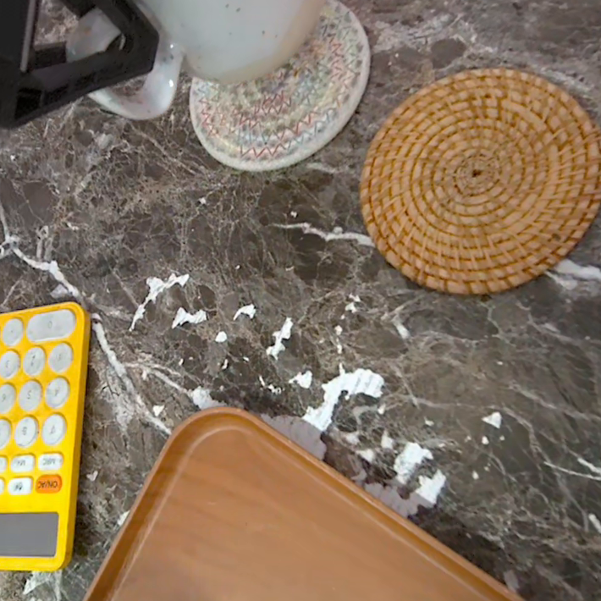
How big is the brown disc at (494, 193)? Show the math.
Physical size ≈ 10.4 cm
Edges: (403, 102), (560, 259)
Size in pixels = √((560 - 403)² + (259 - 102)²) = 222 px
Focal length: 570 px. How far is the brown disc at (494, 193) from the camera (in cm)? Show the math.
Distance = focal length · physical size / size in pixels = 570 · 10.4 / 222 = 26.7 cm
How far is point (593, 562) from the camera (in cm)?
22.4
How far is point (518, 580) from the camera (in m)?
0.232
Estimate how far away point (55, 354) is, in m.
0.334
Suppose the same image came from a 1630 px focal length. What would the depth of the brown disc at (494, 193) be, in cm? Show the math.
Distance = focal length · physical size / size in pixels = 1630 · 10.4 / 222 = 76.4 cm
